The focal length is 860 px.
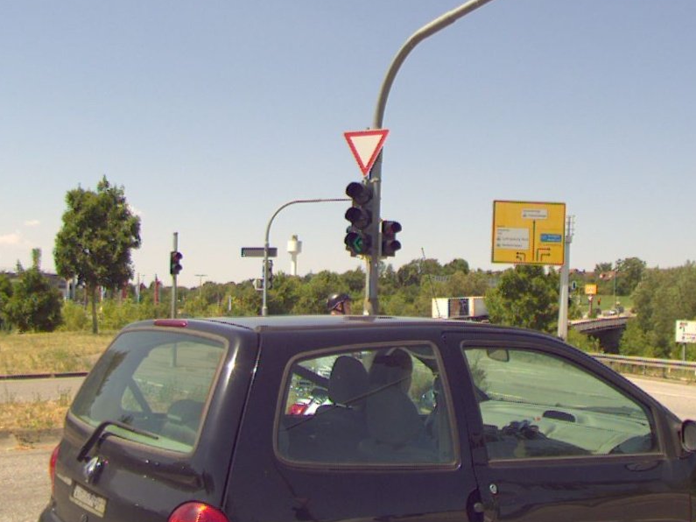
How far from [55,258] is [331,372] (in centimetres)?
4218

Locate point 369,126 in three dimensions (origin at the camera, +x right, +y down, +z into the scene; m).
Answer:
(0.32, -2.10, 14.20)

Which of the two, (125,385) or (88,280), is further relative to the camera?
(88,280)

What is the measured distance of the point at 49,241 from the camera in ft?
142

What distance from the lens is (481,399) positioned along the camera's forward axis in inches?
189

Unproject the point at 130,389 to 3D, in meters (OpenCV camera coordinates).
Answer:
(-0.80, 0.46, 3.15)

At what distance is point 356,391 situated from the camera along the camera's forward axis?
3.25 metres

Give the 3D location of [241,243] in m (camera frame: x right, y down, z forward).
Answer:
(-4.21, -0.65, 33.71)

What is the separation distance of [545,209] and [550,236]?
4.78 ft

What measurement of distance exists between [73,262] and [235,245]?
46.1 feet

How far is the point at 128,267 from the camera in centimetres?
4514

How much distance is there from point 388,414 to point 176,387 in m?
1.54

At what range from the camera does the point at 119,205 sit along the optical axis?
46.2m

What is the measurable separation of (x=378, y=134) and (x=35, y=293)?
42366 mm

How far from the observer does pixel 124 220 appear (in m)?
45.0

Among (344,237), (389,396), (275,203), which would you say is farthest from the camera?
(275,203)

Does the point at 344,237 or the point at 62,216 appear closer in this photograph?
the point at 344,237

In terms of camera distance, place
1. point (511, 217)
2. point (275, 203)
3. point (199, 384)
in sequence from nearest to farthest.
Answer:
point (199, 384) < point (275, 203) < point (511, 217)

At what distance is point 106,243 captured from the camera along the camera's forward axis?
43.5 meters

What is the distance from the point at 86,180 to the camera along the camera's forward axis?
46.3 meters

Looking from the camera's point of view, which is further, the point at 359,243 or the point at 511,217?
the point at 511,217

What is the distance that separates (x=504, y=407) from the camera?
15.2ft

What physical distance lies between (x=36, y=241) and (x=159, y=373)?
5321cm
